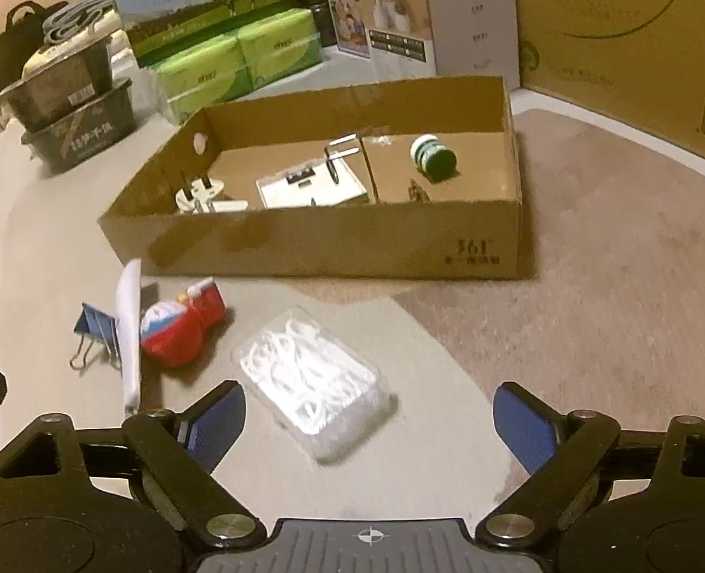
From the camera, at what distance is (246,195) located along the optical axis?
1.503 feet

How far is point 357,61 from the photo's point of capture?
0.698 m

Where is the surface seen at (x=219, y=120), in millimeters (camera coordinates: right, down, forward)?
(-154, -190, 510)

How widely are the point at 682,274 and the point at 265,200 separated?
35.9 cm

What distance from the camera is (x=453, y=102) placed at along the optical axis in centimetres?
43.9

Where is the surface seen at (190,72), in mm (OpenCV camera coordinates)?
(-238, -307, 613)

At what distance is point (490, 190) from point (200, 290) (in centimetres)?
24.8

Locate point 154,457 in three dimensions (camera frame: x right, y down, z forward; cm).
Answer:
(-3.5, 3.0, 7.5)

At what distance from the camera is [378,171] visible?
1.440 feet

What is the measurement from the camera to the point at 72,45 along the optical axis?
102.3cm

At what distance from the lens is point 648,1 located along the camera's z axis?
0.321 metres

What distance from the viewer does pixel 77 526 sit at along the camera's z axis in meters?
0.052

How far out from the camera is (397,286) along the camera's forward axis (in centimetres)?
33.2

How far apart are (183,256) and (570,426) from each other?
338 mm

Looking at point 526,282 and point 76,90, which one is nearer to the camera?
point 526,282

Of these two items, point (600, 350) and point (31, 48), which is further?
point (31, 48)

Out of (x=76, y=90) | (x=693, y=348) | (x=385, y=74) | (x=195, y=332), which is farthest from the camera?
(x=76, y=90)

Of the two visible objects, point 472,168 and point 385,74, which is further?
point 385,74

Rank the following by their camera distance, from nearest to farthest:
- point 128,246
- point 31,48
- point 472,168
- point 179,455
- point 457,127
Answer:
1. point 179,455
2. point 128,246
3. point 472,168
4. point 457,127
5. point 31,48

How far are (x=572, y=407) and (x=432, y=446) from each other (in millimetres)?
81

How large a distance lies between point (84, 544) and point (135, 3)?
742mm

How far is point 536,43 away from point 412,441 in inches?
18.41

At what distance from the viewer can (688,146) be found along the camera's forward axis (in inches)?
14.80
